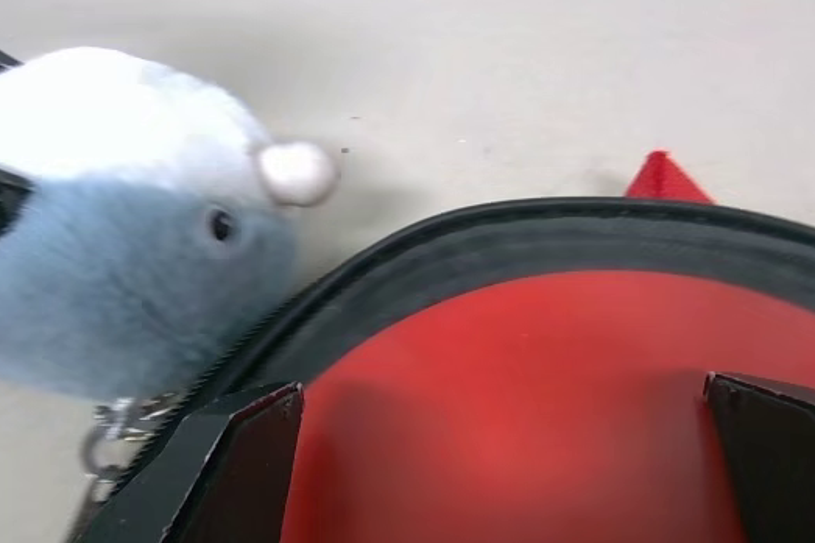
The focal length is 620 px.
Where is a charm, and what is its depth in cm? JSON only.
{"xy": [100, 273], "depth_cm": 10.4}
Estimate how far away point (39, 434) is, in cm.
13.2
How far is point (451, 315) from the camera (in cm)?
12.0
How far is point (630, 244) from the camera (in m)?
0.123
